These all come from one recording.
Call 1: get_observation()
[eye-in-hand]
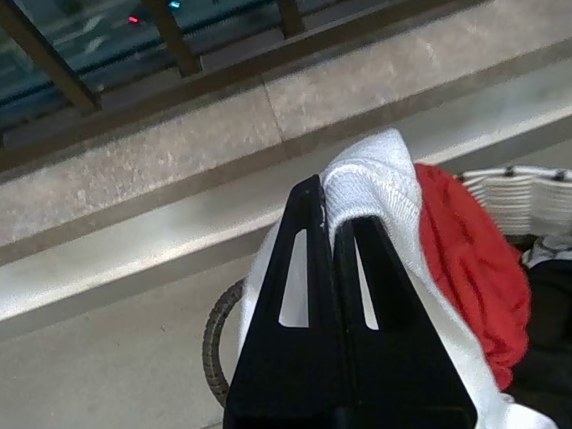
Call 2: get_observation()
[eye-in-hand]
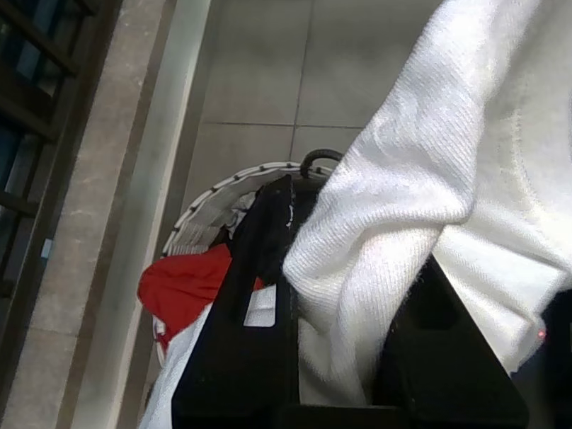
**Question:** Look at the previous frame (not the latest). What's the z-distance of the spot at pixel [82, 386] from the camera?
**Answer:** 30.0 in or so.

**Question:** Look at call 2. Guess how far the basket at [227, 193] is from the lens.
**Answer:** It's about 28.2 in away.

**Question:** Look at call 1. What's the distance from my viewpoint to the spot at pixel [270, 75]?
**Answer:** The spot at pixel [270, 75] sits about 22.6 in away.

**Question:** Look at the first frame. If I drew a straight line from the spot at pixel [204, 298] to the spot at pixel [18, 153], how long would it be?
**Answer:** ~14.1 in

